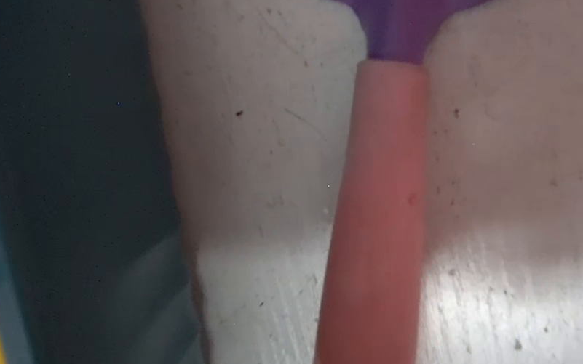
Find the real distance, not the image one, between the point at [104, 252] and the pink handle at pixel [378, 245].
Approx. 2.3 in

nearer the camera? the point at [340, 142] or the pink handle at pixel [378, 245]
The pink handle at pixel [378, 245]

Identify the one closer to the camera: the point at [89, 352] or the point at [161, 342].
The point at [89, 352]

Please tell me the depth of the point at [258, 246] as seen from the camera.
Approx. 5.7 in

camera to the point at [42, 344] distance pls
Approx. 3.8 in

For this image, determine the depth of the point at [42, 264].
Approx. 3.8 in

